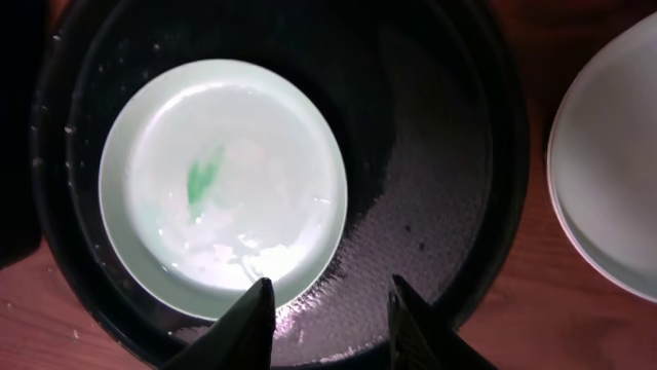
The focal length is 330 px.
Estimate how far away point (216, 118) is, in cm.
24.8
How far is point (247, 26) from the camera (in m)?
0.241
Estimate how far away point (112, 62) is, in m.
0.257
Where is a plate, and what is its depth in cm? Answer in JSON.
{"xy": [223, 185], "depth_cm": 25.1}
